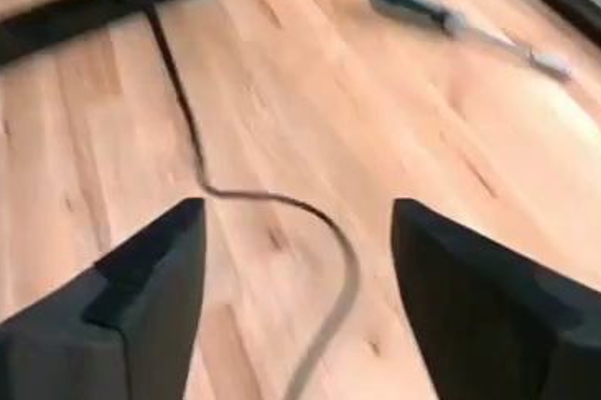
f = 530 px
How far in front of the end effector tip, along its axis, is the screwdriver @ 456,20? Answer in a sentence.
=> The forward offset of the screwdriver @ 456,20 from the gripper's fingertips along the gripper's pointing direction is 39.6 cm.
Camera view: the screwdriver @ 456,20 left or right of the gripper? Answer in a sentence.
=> To center on the screwdriver @ 456,20, the arm must translate right.
